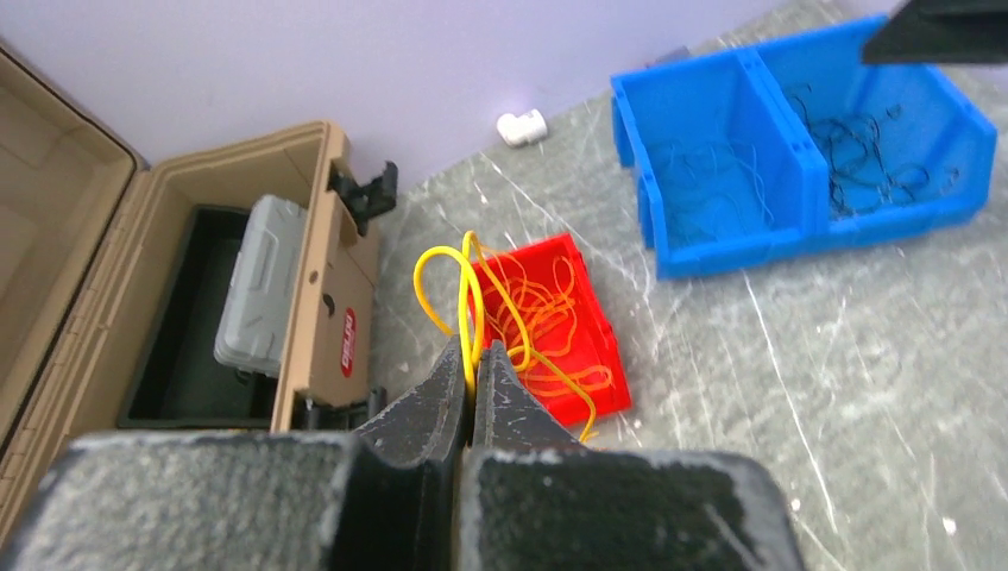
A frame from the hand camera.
width of the blue bin located at x=799, y=151?

30.9 centimetres

